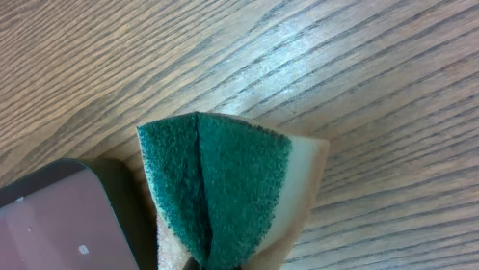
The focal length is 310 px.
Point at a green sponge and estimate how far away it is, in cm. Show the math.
Location: (215, 158)
Edge pixels: (209, 113), (239, 265)
Size in the image = √((239 - 209)² + (265 - 113)²) = 155 px
True size ≈ 4.2 cm
Depth = focal length × true size / size in the image = 310 × 4.2 / 155 = 8.4 cm
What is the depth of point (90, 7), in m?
0.211
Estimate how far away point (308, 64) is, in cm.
17.8
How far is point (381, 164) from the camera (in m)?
0.176
